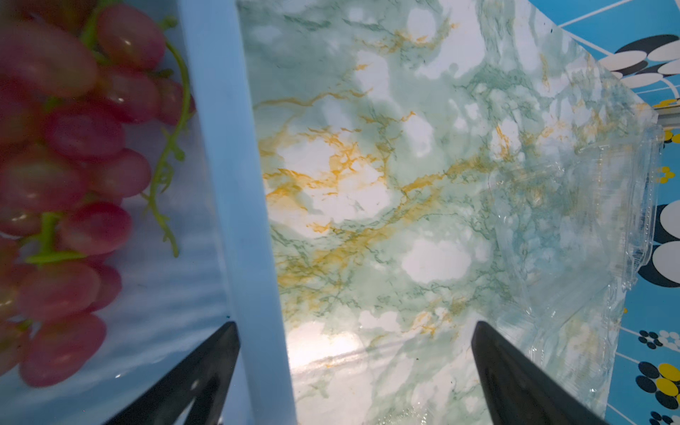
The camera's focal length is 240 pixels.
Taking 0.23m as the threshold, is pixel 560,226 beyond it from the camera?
Yes.
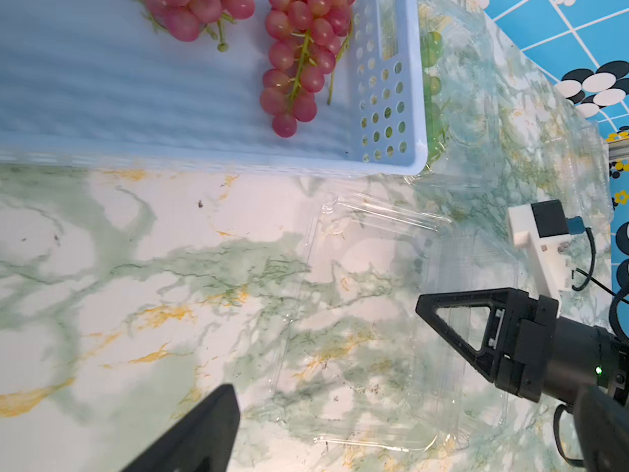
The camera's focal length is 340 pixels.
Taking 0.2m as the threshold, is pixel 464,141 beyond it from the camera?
Yes.
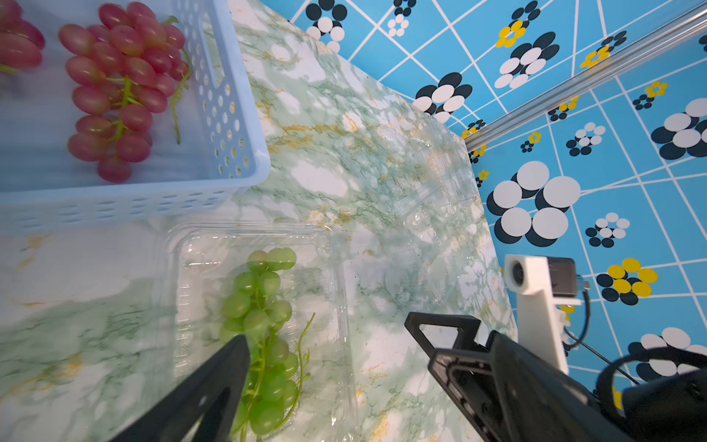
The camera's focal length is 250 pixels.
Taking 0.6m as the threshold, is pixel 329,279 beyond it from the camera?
No.
